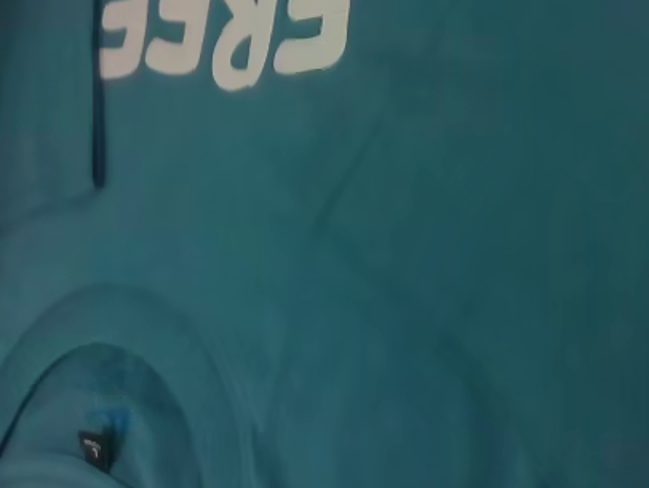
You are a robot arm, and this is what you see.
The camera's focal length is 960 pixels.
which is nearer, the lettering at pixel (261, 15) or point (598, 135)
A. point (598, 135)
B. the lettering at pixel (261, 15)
A

